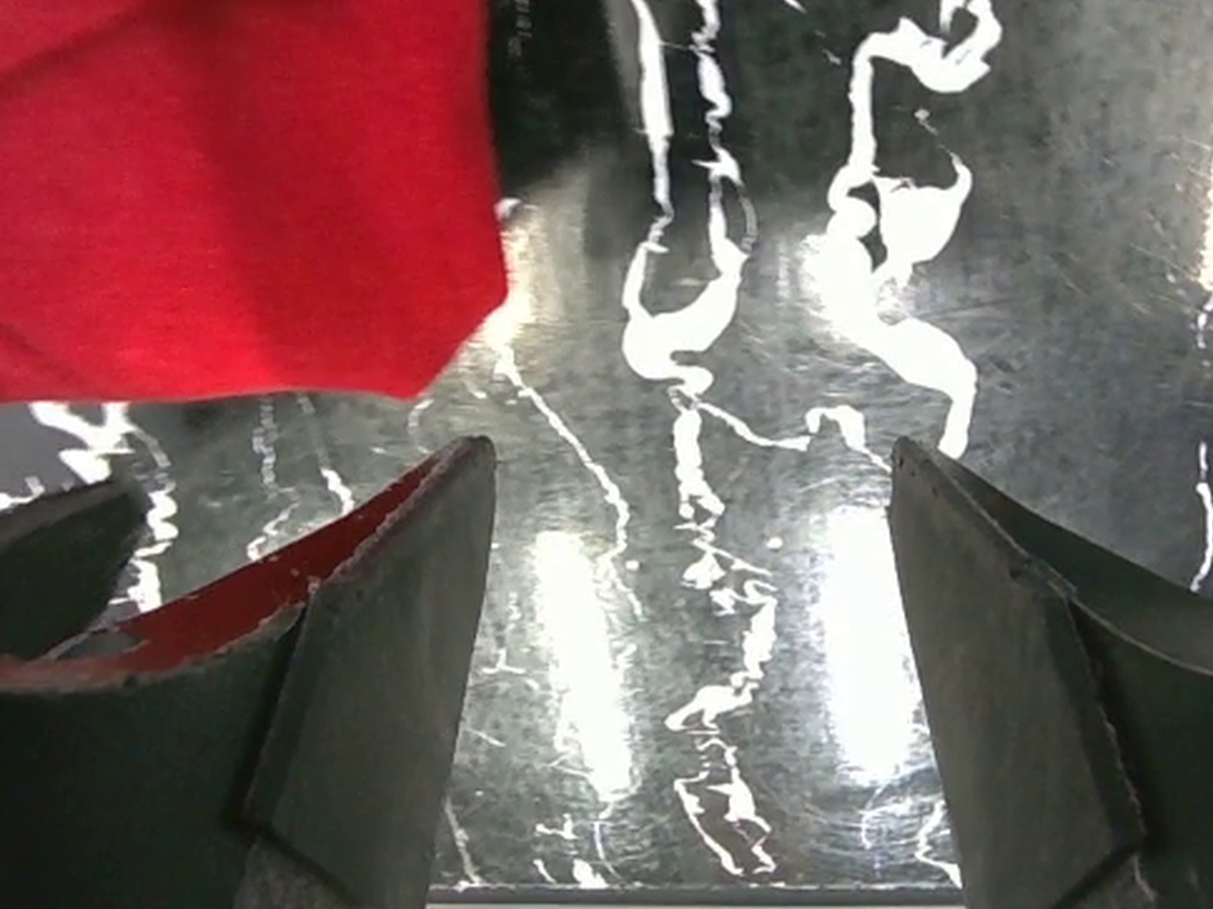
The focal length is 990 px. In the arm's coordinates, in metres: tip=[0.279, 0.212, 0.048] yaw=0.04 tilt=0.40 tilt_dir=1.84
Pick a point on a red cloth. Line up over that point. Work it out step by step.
Red cloth: at (191, 161)
Going straight down, the gripper lands at: (709, 339)
Error right in the image ≈ -0.065 m
Error up in the image ≈ 0.047 m
Image right, in the arm's axes = (cos(yaw), sin(yaw)) = (cos(0.04), sin(0.04)) = (0.999, 0.040)
Image up, in the arm's axes = (-sin(yaw), cos(yaw)) = (-0.040, 0.999)
Move = error right × image right + error up × image up = -0.065 × (0.999, 0.040) + 0.047 × (-0.040, 0.999) = (-0.067, 0.044) m
New position = tip + move = (0.279, 0.212) + (-0.067, 0.044) = (0.212, 0.256) m
Distance to move = √((-0.067)² + 0.044²) = 0.080 m
Lined up to begin with (within 0.02 m)? 0.080 ≥ 0.02, so no
